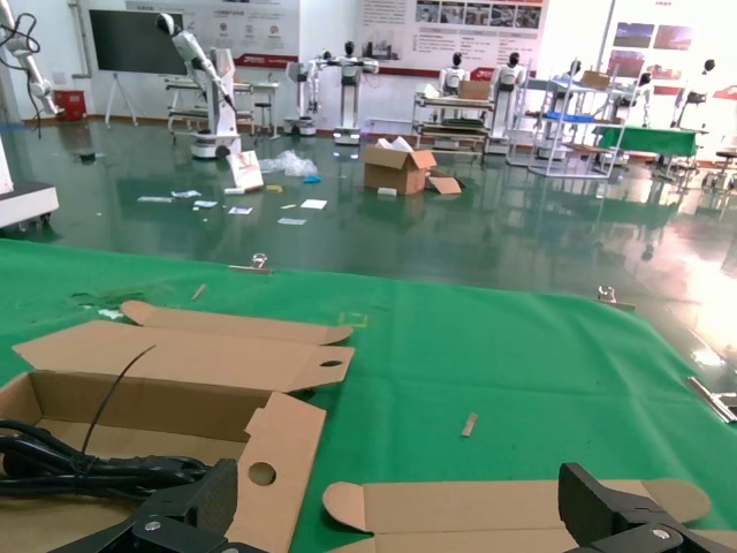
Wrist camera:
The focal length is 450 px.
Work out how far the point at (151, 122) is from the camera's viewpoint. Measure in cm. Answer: roughly 590.3 cm
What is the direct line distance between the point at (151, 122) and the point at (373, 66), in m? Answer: roughly 3.032 m
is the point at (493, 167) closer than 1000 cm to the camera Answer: yes
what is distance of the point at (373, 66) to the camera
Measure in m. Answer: roughly 5.223 m
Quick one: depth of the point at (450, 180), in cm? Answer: roughly 426.6 cm
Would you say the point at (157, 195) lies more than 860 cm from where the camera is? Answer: no
